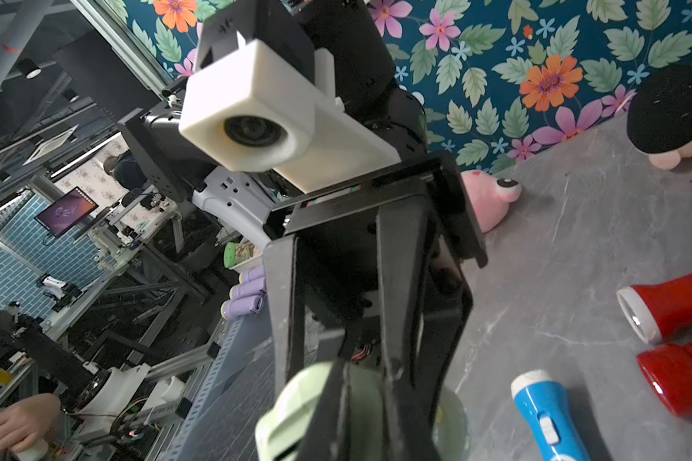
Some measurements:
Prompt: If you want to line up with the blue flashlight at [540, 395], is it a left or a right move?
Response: Easy: right.

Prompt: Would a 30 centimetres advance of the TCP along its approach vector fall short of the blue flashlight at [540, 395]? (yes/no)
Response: no

